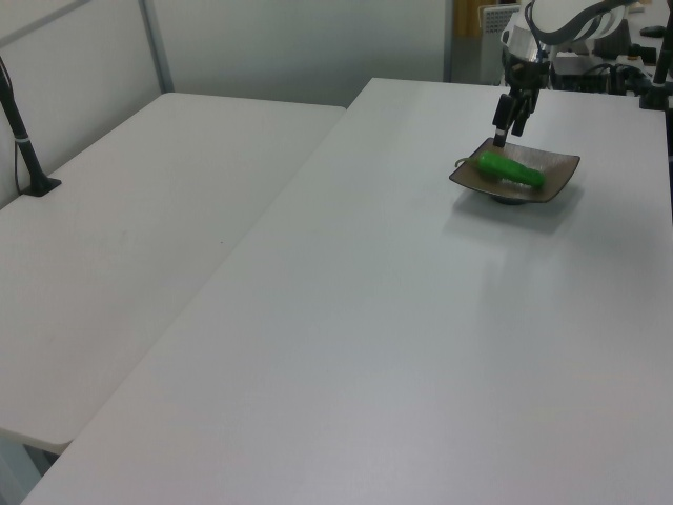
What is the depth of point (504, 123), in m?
1.203
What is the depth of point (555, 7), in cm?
100.8
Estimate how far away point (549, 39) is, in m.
1.047
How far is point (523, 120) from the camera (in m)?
1.301
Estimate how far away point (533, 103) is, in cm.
129.2
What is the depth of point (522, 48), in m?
1.166
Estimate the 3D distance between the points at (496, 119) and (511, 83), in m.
0.072
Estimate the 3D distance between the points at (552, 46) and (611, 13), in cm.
12.2
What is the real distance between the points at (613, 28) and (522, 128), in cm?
26.9
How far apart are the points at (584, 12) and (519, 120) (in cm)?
33.1
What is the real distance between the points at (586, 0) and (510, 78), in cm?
23.9
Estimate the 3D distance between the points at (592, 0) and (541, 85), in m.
0.236
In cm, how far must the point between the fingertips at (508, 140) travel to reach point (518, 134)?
4.4
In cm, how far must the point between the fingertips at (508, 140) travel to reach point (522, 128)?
4.7
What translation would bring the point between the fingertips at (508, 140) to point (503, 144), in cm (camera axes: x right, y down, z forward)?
-2.2, 1.6, -4.3
